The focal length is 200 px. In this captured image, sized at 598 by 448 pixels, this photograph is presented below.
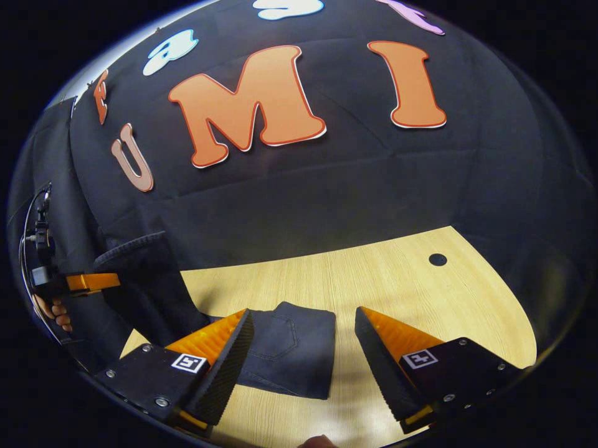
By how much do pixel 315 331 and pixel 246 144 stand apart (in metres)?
0.49

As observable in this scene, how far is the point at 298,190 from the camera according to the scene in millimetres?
504

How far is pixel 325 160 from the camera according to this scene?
0.45 metres

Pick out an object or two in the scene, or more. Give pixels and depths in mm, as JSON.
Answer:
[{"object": "table", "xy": [396, 280], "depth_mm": 438}, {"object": "jeans", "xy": [292, 350], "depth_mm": 299}]

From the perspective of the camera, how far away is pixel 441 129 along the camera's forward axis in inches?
13.56

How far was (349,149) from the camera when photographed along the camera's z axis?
422 mm

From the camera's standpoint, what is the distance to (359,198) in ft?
1.64

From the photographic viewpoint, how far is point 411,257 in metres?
0.49

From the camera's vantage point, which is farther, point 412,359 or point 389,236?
point 389,236

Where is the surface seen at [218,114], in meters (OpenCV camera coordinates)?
(-0.196, -0.307, 0.391)

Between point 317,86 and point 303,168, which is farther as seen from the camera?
point 303,168

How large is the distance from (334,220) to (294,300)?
26.6 centimetres

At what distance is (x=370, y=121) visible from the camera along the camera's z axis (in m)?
0.37

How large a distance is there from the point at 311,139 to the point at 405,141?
0.741ft

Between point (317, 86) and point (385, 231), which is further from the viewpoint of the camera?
point (385, 231)

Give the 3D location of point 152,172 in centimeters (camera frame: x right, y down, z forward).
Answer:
(-49.2, -20.1, 52.1)

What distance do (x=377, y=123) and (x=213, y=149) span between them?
1.337 feet

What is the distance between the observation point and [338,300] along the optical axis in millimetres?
435
